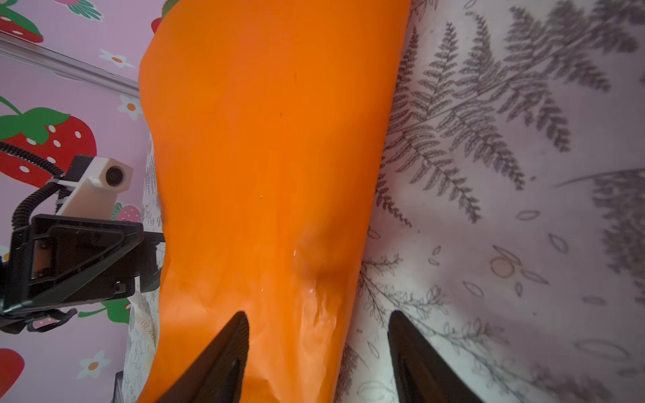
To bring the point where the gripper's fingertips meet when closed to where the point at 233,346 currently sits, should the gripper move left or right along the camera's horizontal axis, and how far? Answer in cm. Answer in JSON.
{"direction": "left", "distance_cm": 2.9}

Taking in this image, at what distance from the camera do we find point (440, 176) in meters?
0.111

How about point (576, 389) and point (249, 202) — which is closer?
point (576, 389)

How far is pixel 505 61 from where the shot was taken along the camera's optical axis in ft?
0.318

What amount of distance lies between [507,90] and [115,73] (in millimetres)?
794

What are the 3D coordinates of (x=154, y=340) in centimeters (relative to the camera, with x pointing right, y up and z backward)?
(-30.2, -24.7, -41.5)

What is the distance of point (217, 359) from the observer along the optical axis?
0.068m

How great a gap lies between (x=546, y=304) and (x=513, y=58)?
0.092m

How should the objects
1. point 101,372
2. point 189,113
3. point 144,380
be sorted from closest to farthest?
1. point 189,113
2. point 144,380
3. point 101,372

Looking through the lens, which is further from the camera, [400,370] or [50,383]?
[50,383]

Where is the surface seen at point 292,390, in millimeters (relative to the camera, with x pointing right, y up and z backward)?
(-14, -99, -123)

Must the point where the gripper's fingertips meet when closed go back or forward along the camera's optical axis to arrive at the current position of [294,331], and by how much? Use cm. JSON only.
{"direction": "forward", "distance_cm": 2.6}

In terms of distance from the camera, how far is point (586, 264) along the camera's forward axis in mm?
77

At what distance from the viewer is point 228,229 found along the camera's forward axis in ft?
0.525

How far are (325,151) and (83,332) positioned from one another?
0.819 meters

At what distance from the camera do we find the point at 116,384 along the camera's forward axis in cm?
60.9

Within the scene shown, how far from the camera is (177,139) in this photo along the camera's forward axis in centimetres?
19.2

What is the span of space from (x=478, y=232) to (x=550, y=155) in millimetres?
37

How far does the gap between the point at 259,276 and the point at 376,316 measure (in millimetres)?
73

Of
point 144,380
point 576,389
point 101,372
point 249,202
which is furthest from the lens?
point 101,372

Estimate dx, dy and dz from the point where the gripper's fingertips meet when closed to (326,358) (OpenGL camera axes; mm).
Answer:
(5, -24, -16)

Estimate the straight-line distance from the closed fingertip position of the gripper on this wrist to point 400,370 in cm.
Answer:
3.4

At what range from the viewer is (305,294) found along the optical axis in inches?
4.51

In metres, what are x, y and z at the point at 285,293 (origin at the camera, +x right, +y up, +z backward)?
(-0.019, -0.051, -0.126)

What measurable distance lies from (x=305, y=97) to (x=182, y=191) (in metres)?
0.135

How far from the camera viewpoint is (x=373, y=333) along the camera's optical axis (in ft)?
0.416

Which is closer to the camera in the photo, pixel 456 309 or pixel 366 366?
pixel 456 309
